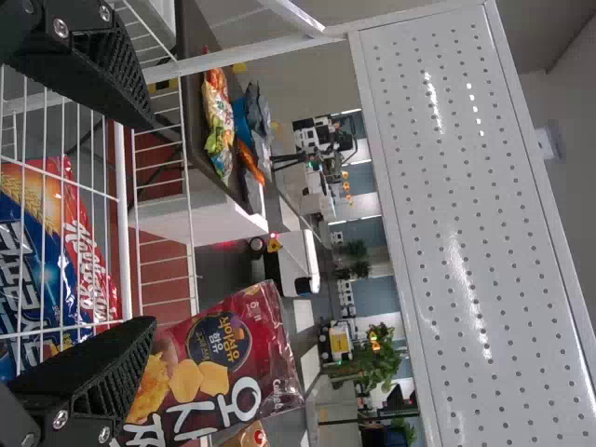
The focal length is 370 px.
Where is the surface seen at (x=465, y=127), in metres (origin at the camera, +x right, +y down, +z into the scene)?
(0.194, -0.113, 0.435)

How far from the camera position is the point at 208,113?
53.36 inches

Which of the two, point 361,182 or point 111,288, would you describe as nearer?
point 111,288

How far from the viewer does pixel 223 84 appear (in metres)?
1.533

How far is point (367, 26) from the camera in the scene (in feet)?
1.573

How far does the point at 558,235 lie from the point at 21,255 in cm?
56.5

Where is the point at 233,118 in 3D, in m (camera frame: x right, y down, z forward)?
(-0.295, -0.441, 1.572)

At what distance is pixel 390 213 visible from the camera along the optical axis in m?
0.431

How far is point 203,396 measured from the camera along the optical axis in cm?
36.4

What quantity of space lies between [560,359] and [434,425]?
147mm

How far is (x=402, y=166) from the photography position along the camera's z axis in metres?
0.438

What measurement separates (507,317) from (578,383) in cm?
9.0

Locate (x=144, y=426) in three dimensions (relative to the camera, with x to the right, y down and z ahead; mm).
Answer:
(-152, 200, 352)

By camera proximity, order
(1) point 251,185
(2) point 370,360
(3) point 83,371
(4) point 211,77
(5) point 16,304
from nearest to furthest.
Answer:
1. (3) point 83,371
2. (5) point 16,304
3. (4) point 211,77
4. (1) point 251,185
5. (2) point 370,360

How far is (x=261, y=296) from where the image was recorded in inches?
16.36

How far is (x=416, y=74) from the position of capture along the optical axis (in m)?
0.457

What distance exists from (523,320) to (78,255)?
1.620 feet

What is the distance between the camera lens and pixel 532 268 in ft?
1.299

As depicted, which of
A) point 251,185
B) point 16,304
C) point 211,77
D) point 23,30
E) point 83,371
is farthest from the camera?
point 251,185

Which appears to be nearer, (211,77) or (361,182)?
(211,77)

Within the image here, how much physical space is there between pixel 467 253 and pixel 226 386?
29.5 cm

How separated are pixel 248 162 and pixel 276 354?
1401mm

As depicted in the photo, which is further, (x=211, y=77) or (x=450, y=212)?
(x=211, y=77)
